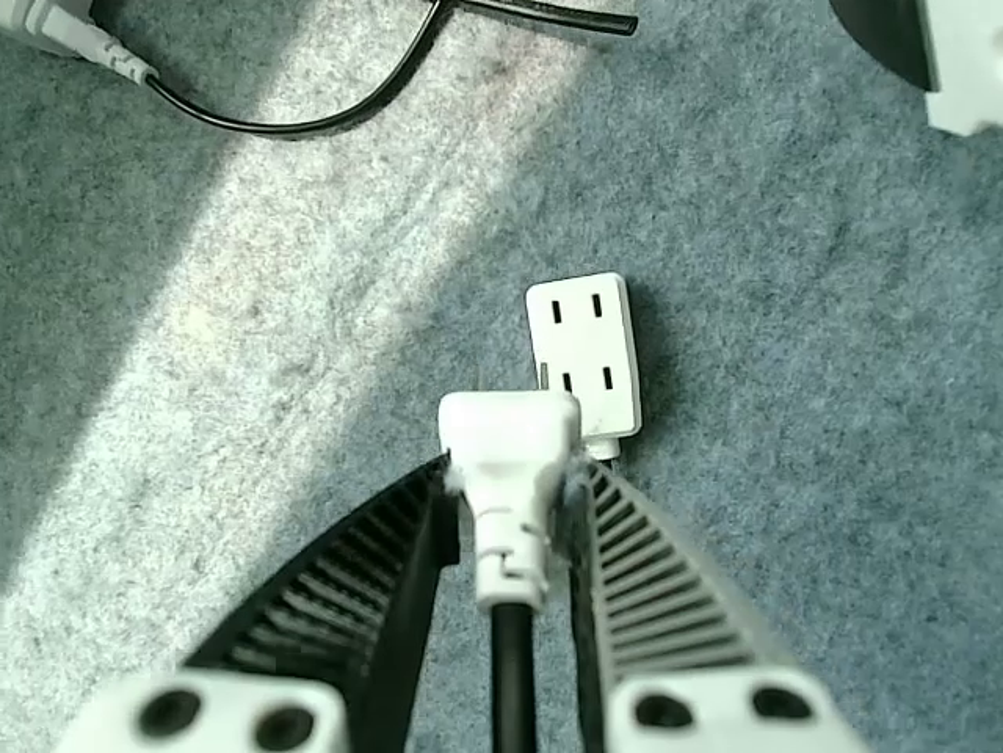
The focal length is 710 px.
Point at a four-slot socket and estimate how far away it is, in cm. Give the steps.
Position in the image: (583, 353)
Edges: (538, 375), (636, 361)
Span in pixels = sqrt((636 - 538)^2 + (375 - 361)^2) = 99 px
Actual span ≈ 2.9 cm
Depth = focal length * actual span / span in pixels = 710 * 2.9 / 99 = 20.8 cm
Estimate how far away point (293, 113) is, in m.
0.237
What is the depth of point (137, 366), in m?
0.255
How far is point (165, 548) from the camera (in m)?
0.260
